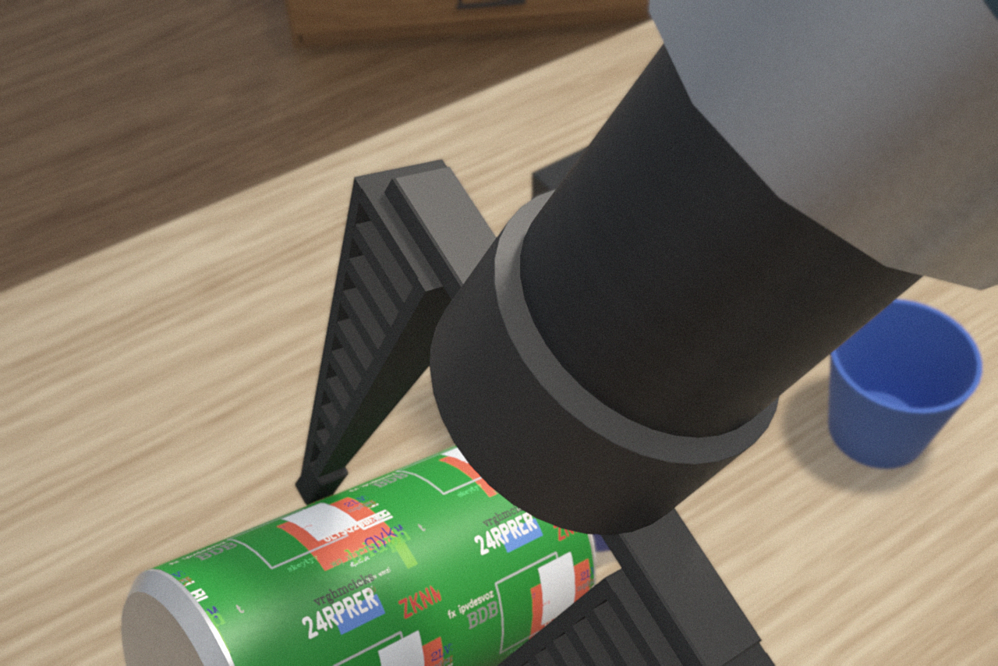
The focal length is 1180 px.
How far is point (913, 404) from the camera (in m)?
0.753
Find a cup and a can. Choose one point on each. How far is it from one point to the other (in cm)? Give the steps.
Cup: pixel (900, 373), depth ≈ 75.0 cm
Can: pixel (366, 580), depth ≈ 29.9 cm
Gap across the image ≈ 29.2 cm
Depth gap = 75.0 − 29.9 = 45.1 cm
Straight-line distance = √(gap across the image² + depth gap²) = √(29.2² + 45.1²) = 53.7 cm
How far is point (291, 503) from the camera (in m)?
0.722
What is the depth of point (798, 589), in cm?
67.8
